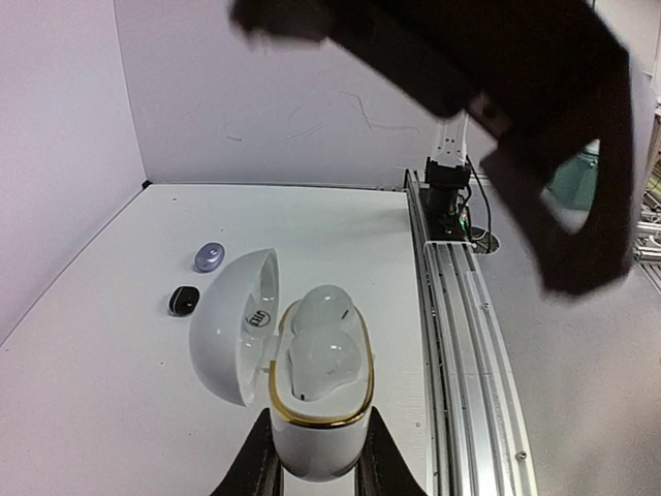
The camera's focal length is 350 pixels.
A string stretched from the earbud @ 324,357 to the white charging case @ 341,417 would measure 1.2 cm.
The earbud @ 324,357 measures 1.4 cm across.
